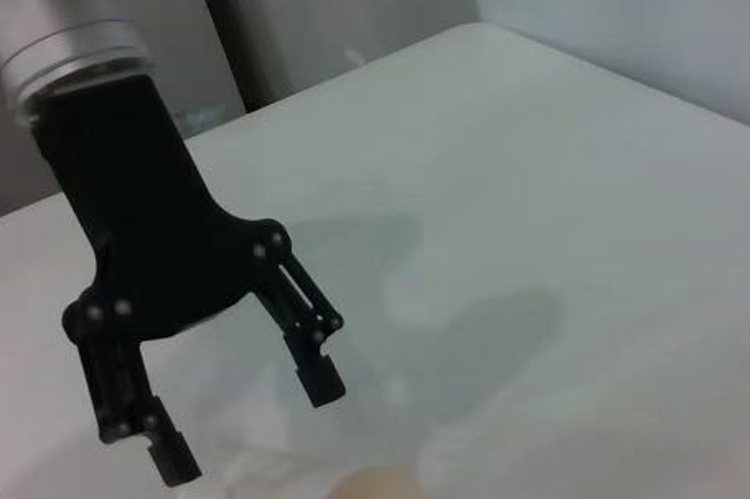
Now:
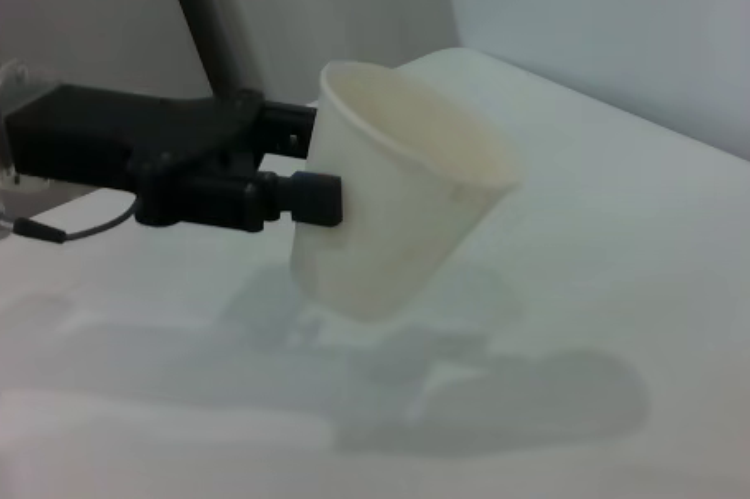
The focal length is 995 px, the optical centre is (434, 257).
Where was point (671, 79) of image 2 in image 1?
[693, 53]
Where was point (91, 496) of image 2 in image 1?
[114, 471]
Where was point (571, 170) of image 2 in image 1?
[591, 146]
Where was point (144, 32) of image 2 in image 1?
[162, 10]
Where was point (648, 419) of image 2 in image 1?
[669, 395]
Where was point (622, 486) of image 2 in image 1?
[643, 462]
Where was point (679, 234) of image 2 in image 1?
[701, 210]
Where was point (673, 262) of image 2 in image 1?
[694, 238]
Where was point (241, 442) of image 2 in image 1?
[262, 418]
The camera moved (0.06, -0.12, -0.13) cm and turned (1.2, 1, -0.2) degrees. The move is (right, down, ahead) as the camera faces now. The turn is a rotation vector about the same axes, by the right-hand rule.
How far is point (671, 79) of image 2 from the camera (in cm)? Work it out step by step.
Match in image 1: (693, 53)
Lens distortion: small
Without the rotation = (693, 53) rotated by (-1.2, -1, 0.2) degrees = (674, 76)
Parallax in x = 674 - 671 = 3 px, too small to triangulate
Depth by eye ≈ 69.3 cm
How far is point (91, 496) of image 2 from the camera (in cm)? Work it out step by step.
Match in image 1: (114, 471)
Lens distortion: small
Without the rotation = (114, 471) rotated by (-1.2, -1, 0.2) degrees = (92, 493)
Parallax in y = 493 - 496 = -3 px, too small to triangulate
Depth by eye ≈ 48.3 cm
